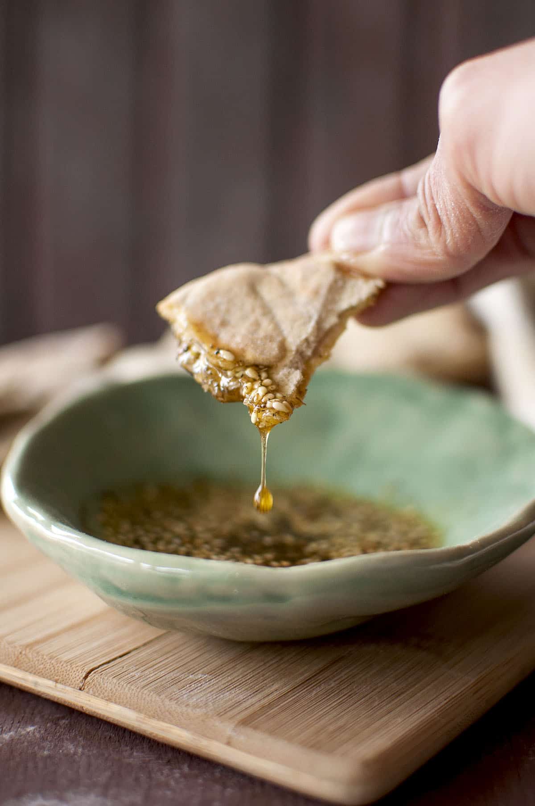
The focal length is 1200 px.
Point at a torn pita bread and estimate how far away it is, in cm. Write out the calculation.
Location: (263, 329)
Edge pixels: (181, 363), (381, 282)
Span in the image = √((381 − 181)² + (363 − 282)²) = 216 px
Physical span ≈ 5.7 cm
Depth = focal length × physical span / span in the image = 1200 × 5.7 / 216 = 31.7 cm
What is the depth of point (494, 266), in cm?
35.4
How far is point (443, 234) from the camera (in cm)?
31.3
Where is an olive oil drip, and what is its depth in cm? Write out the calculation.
Location: (263, 489)
Edge pixels: (263, 511), (264, 428)
Span in the image = √((264 − 263)² + (511 − 428)²) = 83 px
Physical span ≈ 2.2 cm
Depth = focal length × physical span / span in the image = 1200 × 2.2 / 83 = 31.8 cm
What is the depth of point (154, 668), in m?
0.287
